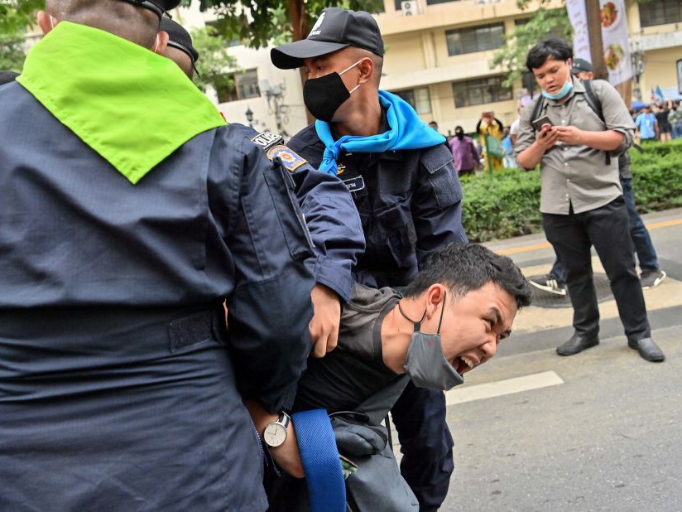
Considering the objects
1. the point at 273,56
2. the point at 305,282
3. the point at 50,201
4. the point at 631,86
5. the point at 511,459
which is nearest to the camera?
the point at 50,201

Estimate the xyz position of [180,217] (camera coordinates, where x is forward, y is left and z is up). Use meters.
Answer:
(1.17, 0.27, 0.06)

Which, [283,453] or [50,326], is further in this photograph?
[283,453]

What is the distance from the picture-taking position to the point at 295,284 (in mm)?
1312

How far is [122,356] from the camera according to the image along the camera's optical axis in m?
1.20

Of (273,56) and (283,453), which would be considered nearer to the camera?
(283,453)

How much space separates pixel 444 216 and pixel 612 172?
2204 mm

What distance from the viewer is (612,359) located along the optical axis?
4.31 meters

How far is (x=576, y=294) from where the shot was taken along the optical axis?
449cm

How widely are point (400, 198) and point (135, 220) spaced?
1296mm

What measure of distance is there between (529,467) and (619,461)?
39cm

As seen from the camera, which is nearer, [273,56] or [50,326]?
[50,326]

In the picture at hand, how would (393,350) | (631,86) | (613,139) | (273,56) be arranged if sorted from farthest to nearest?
(631,86)
(613,139)
(273,56)
(393,350)

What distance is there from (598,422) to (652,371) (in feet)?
2.36

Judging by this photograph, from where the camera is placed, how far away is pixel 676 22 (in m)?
34.0

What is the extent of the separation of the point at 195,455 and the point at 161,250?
0.37 meters

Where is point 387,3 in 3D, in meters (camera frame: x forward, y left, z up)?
(34.05, -2.24, 12.06)

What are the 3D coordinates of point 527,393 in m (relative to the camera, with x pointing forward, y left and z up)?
(4.03, -1.06, -0.78)

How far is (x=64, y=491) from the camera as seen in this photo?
1.17 m

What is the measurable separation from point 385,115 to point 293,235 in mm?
1249

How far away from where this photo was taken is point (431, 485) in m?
2.33

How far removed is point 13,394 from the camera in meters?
1.18

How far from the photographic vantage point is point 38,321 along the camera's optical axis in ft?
3.81
